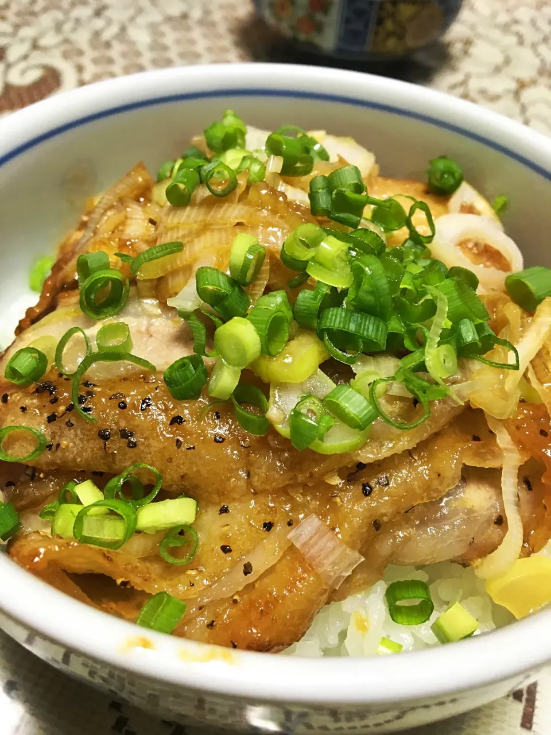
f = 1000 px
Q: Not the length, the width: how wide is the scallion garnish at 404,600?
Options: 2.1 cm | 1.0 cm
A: 1.0 cm
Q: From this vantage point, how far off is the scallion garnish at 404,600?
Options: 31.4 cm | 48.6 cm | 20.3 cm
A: 20.3 cm
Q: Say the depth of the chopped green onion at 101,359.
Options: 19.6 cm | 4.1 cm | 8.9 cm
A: 19.6 cm
